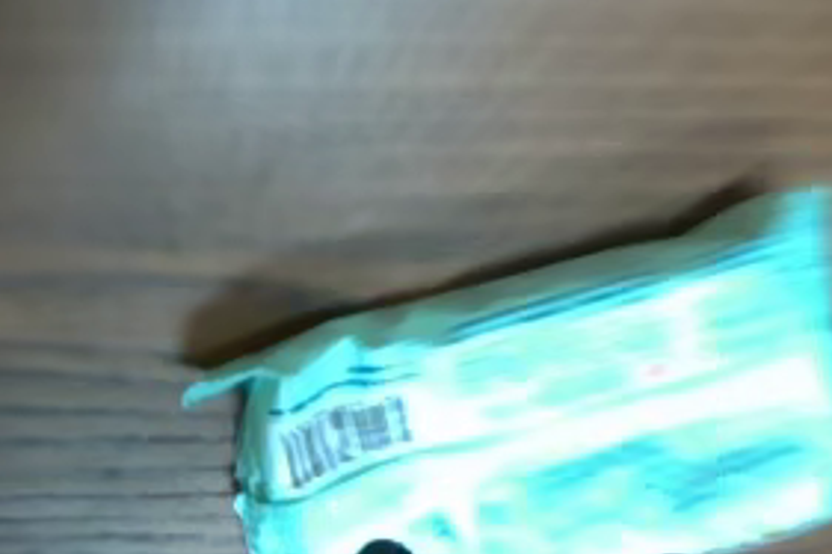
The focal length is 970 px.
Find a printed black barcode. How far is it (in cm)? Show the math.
Position in the image: (353, 431)
Edge pixels: (288, 459), (405, 409)
Size in the image = √((405 - 288)² + (459 - 409)²) = 127 px
Actual size ≈ 2.2 cm
Distance = focal length × actual size / size in the image = 970 × 2.2 / 127 = 16.8 cm
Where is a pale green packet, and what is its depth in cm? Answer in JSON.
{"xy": [569, 419], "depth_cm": 18.4}
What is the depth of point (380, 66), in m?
0.171
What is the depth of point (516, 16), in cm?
17.9
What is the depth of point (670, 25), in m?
0.192
